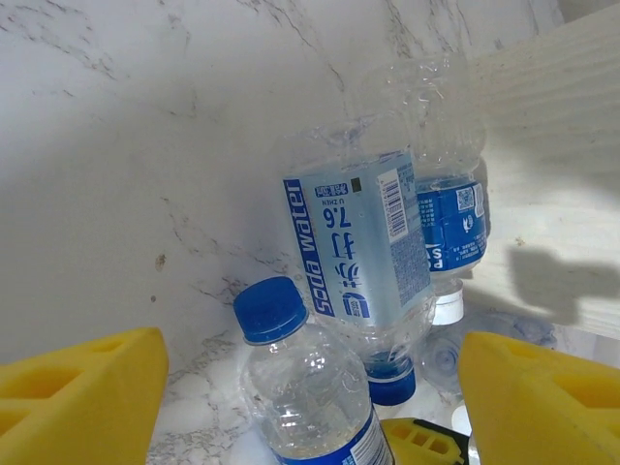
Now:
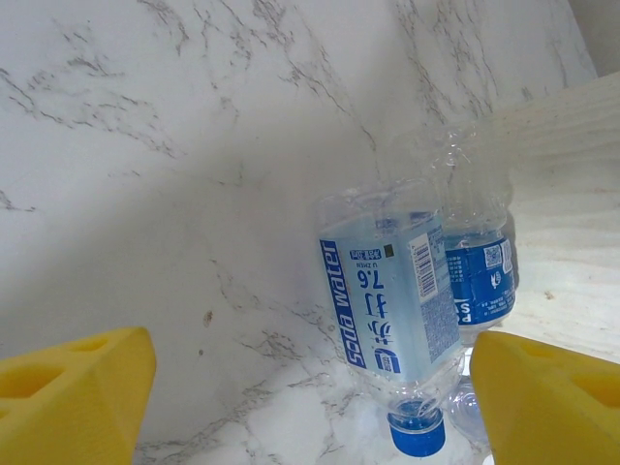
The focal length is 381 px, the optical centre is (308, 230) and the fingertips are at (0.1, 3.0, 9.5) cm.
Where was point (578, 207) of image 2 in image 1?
[551, 148]
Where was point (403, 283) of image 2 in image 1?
[372, 220]
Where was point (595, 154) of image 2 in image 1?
[569, 92]
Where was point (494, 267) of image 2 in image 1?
[466, 211]
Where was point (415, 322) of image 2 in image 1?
[384, 262]
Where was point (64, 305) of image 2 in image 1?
out of view
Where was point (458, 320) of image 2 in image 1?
[429, 266]
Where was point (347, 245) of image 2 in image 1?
[311, 182]
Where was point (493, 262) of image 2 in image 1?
[465, 204]
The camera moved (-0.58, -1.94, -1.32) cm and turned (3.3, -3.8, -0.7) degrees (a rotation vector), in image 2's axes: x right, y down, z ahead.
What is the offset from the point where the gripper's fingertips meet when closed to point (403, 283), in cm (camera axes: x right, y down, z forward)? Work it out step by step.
Match in image 1: (372, 220)
Lens distortion: small
With the camera's turn undone = (372, 220) rotated by (-3.3, 3.8, 0.7) degrees = (398, 243)
Shift in y = 243 - 283 = -40 px
Pixels from centre = 243 - 230 = 13 px
Depth = (focal length × move down - pixels from centre × move ahead) / shift = (381 × (-1.94) - 13 × (-1.32)) / (-40) = (-739.14 - (-17.16)) / (-40) = -721.98 / (-40) = 18.0 cm
Right of the camera = (x - centre x) × depth / focal length = (403 - 308) × 18.0 / 381 = 4.5 cm
Down from the camera = (y - centre y) × depth / focal length = (283 - 230) × 18.0 / 381 = 2.5 cm
From the fingertips = (right, down, depth) - fingertips = (4.5, 2.5, 18.0) - (0.1, 3.0, 9.5) = (4.4, -0.5, 8.5) cm
Is that point where the fingertips would close? no
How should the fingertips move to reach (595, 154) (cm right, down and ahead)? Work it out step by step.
Match in image 1: (569, 92)
Lens distortion: small
With the camera's turn undone = (569, 92) rotated by (-3.3, 3.8, 0.7) degrees = (604, 114)
Shift in y = 114 - 154 = -40 px
Pixels from centre = 114 - 230 = -116 px
Depth = (focal length × move down - pixels from centre × move ahead) / shift = (381 × (-1.94) - (-116) × (-1.32)) / (-40) = (-739.14 - 153.12) / (-40) = -892.26 / (-40) = 22.3 cm
Right of the camera ≈ 17.0 cm
Down from the camera ≈ -4.5 cm
From the fingertips = (right, down, depth) - fingertips = (17.0, -4.5, 22.3) - (0.1, 3.0, 9.5) = (16.9, -7.5, 12.8) cm
Is that point where the fingertips would close? no
